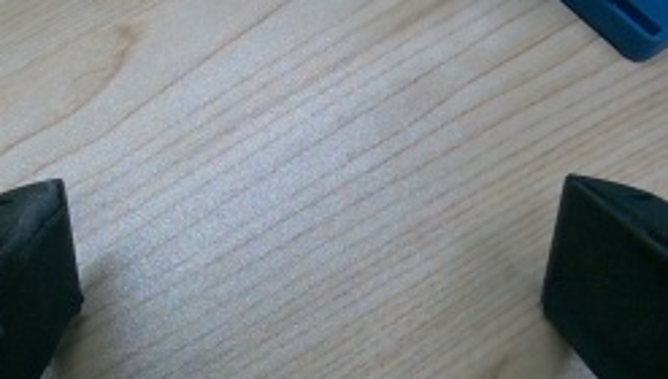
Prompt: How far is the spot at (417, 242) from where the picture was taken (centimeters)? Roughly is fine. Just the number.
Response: 11

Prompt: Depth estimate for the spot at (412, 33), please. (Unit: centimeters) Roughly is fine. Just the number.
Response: 13

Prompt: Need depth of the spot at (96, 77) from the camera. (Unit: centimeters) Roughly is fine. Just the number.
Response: 12

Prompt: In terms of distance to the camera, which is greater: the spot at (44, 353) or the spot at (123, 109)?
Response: spot at (123, 109)

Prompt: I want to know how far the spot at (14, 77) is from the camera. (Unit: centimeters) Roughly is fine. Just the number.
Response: 12

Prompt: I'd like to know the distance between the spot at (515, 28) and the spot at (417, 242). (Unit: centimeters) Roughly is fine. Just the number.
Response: 6

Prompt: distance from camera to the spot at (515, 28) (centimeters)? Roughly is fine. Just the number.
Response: 13

